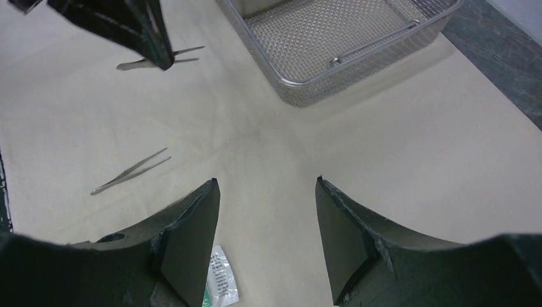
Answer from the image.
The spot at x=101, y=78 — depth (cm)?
39.1 cm

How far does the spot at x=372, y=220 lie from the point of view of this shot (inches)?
3.5 in

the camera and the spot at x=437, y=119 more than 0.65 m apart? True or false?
false

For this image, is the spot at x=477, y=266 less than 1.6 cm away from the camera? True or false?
false

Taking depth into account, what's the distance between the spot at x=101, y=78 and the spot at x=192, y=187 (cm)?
21.9 cm

